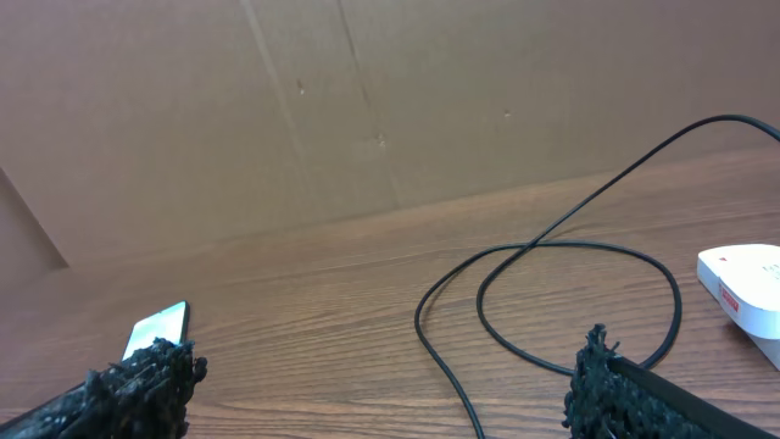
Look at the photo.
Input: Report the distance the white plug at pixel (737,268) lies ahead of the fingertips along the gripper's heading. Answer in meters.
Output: Approximately 0.182 meters.
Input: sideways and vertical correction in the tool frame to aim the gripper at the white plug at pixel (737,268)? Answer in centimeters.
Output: Shift 26.3 centimeters to the right and 8.6 centimeters down.
